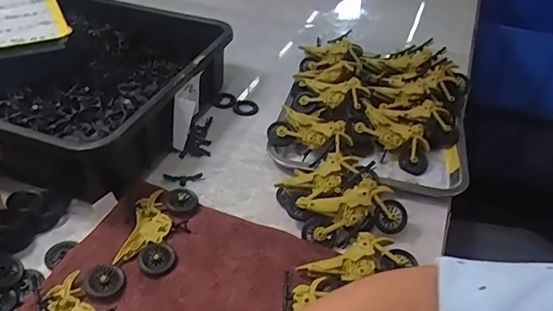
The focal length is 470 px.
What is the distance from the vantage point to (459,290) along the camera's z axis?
1.031 feet

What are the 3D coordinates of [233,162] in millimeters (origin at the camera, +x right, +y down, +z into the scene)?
(-58, 10, 642)

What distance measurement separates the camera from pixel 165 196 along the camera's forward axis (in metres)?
0.566

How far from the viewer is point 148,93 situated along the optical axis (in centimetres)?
76.0

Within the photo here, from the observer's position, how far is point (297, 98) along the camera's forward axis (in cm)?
73.0

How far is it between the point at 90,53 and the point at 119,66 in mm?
50

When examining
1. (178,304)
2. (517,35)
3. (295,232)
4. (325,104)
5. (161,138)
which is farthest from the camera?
(517,35)

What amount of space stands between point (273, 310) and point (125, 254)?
0.540 ft

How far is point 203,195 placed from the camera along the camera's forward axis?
58.8 centimetres

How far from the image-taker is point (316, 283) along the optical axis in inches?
17.78

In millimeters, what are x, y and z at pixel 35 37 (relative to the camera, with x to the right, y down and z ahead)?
(-357, -175, 704)

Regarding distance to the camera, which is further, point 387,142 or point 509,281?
point 387,142

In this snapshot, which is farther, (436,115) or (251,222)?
(436,115)

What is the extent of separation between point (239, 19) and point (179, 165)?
64.2 cm

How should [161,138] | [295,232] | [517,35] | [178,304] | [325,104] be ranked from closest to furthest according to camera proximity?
[178,304], [295,232], [161,138], [325,104], [517,35]

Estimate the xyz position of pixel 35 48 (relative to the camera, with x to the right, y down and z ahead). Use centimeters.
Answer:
(-35.1, -15.5, 68.9)

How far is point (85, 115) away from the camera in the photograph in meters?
0.695

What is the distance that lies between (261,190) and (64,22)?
417 millimetres

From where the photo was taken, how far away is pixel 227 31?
747 millimetres

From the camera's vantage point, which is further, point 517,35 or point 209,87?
point 517,35

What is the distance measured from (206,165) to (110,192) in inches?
5.05

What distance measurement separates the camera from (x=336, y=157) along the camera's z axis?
579 millimetres

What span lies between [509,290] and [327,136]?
37.3cm
